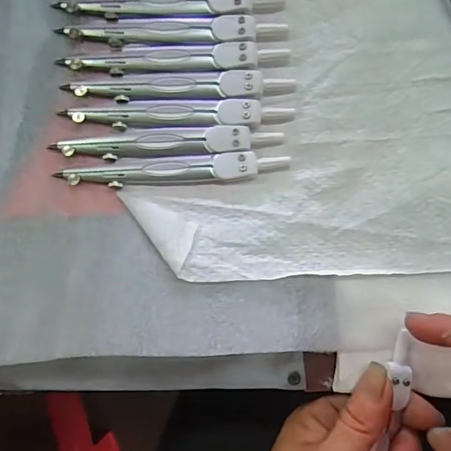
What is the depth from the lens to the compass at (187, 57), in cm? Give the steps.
Edges: (56, 64), (289, 51)
Physical span parallel to the image plane ≈ 13.1 cm
Apparent span = sqrt((289 - 56)^2 + (64 - 51)^2) = 233 px
Focal length ≈ 450 px
Depth = focal length * physical span / apparent span = 450 * 13.1 / 233 = 25.3 cm
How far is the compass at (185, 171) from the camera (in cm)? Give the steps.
Edges: (53, 176), (289, 157)
Physical span parallel to the image plane ≈ 13.1 cm
Apparent span = sqrt((289 - 53)^2 + (176 - 157)^2) = 237 px
Depth = focal length * physical span / apparent span = 450 * 13.1 / 237 = 24.9 cm
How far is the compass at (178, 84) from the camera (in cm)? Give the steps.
Edges: (66, 90), (295, 82)
Physical span parallel to the image plane ≈ 12.8 cm
Apparent span = sqrt((295 - 66)^2 + (90 - 82)^2) = 229 px
Depth = focal length * physical span / apparent span = 450 * 12.8 / 229 = 25.2 cm
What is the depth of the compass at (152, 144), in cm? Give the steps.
Edges: (48, 147), (284, 134)
Physical span parallel to the image plane ≈ 13.1 cm
Apparent span = sqrt((284 - 48)^2 + (147 - 134)^2) = 236 px
Depth = focal length * physical span / apparent span = 450 * 13.1 / 236 = 25.0 cm
